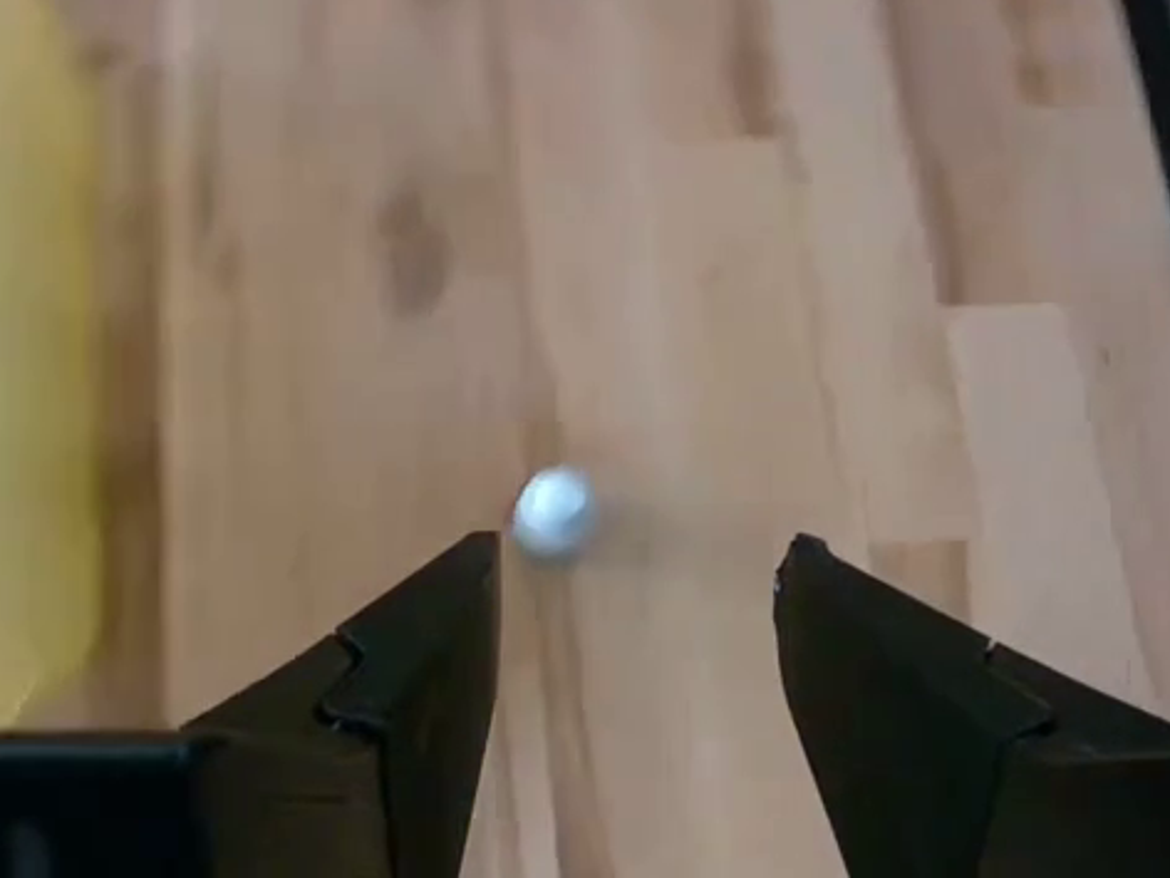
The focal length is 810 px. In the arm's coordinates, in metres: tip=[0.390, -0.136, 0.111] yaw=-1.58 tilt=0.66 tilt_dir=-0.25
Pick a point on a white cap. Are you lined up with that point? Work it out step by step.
White cap: at (554, 509)
Where the gripper would land if lowered vertically: (545, 632)
Gap right in the image ≈ -0.005 m
Gap up in the image ≈ 0.023 m
Image right, in the arm's axes = (cos(yaw), sin(yaw)) = (cos(-1.58), sin(-1.58)) = (-0.009, -1.000)
Image up, in the arm's axes = (-sin(yaw), cos(yaw)) = (1.000, -0.009)
Move = gap right × image right + gap up × image up = -0.005 × (-0.009, -1.000) + 0.023 × (1.000, -0.009) = (0.023, 0.005) m
Target = tip + move = (0.390, -0.136) + (0.023, 0.005) = (0.413, -0.131) m
Length of the move = √(0.023² + 0.005²) = 0.024 m
Lined up (within 0.02 m)? 0.024 ≥ 0.02, so no
